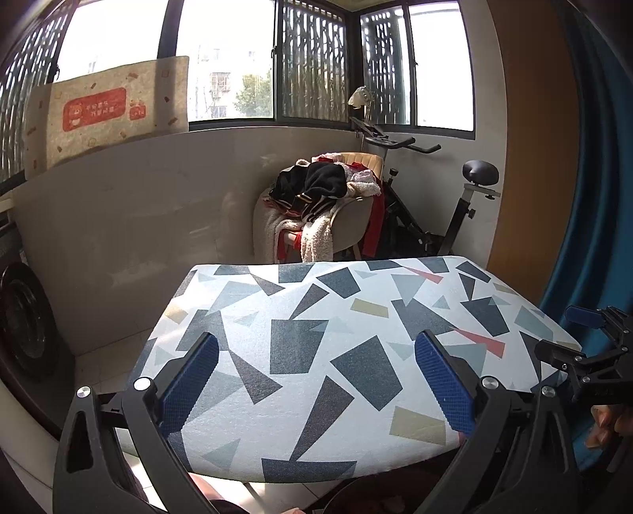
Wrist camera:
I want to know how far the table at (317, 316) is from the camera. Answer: 509 millimeters
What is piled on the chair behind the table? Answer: Clothes
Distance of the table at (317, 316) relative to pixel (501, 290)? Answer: 545 millimeters
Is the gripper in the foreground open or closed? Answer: Open
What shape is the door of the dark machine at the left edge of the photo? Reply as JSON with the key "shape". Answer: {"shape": "round"}
